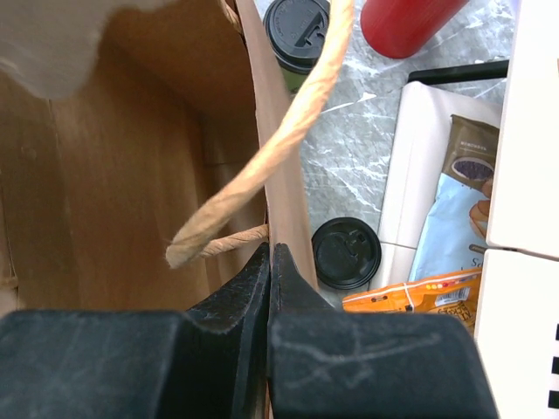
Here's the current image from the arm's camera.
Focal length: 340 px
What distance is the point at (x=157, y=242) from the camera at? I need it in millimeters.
237 mm
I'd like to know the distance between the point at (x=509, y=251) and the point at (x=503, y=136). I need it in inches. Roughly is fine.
4 in
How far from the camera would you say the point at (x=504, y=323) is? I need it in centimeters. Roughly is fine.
25 cm
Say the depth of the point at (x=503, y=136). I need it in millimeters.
276 mm
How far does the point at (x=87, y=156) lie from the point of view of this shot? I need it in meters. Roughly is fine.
0.18 m
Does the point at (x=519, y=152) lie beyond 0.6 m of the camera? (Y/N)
N
